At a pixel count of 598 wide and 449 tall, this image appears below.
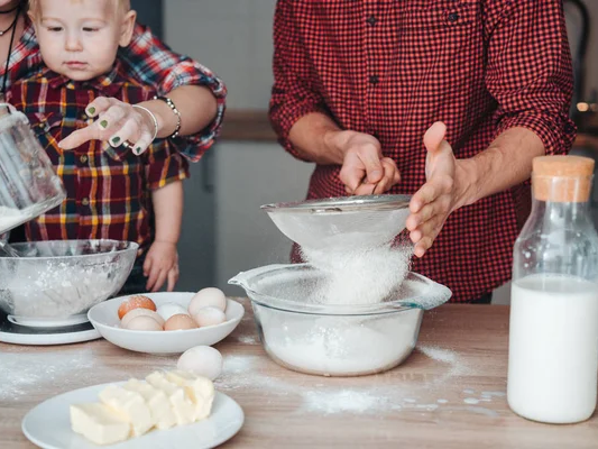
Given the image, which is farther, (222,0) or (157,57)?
(222,0)

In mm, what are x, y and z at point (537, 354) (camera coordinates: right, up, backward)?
(277, -150, -973)

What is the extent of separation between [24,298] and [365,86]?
820 mm

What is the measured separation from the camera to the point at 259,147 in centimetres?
374

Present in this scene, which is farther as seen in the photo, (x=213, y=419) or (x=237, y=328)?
(x=237, y=328)

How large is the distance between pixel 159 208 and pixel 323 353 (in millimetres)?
888

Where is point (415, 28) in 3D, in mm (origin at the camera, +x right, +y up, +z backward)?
(233, 391, -1678)

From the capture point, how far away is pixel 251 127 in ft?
12.7

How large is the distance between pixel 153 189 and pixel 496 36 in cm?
82

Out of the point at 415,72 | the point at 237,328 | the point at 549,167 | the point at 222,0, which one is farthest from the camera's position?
the point at 222,0

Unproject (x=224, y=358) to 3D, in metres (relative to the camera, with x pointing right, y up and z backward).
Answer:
(-0.11, -0.19, -1.22)

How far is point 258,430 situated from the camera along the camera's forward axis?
3.21ft

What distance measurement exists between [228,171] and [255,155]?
0.14 m

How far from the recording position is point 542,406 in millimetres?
982

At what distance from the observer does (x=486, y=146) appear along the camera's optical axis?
5.77 ft

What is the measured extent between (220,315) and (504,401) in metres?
0.44

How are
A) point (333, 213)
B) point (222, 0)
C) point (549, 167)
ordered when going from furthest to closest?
point (222, 0)
point (333, 213)
point (549, 167)

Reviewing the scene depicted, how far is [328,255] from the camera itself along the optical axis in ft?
4.04

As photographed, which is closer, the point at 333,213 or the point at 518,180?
the point at 333,213

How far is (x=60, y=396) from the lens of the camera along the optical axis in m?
1.02

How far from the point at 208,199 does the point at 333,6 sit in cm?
207

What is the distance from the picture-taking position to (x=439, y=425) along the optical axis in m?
0.99

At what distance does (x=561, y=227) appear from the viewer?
38.4 inches
